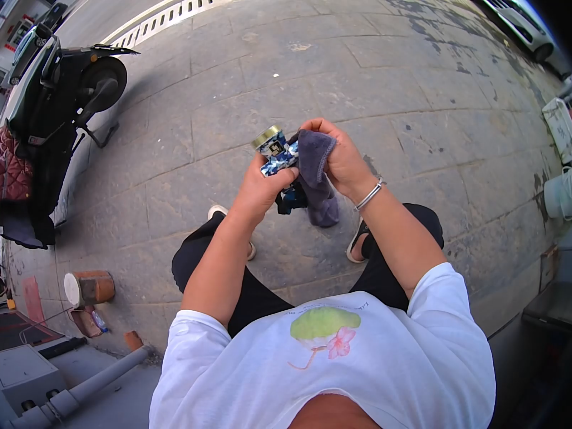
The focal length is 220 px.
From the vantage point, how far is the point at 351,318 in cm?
28.9

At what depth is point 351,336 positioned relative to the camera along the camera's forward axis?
241 millimetres

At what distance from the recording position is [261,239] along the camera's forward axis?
827 millimetres

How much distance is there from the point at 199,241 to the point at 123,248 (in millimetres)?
797

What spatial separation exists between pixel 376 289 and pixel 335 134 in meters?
0.307

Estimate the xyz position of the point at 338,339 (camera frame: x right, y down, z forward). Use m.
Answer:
(0.074, 0.166, 0.256)

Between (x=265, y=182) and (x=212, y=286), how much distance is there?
0.171 m

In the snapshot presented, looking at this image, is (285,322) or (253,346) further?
(285,322)

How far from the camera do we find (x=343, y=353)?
0.761ft

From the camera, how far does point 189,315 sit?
294 mm

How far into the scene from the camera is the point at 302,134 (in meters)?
0.278

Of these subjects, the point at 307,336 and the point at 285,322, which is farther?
the point at 285,322

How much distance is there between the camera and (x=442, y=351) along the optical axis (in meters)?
0.154

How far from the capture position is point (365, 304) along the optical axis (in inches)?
13.32

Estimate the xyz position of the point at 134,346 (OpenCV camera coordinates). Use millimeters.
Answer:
(-714, 646, 732)

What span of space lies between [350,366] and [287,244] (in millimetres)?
622

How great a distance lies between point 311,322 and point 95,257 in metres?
1.219

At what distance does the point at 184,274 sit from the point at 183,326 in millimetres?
135

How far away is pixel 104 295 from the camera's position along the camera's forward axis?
30.57 inches

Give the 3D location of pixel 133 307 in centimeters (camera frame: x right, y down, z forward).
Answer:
(-74.5, 46.9, 83.5)
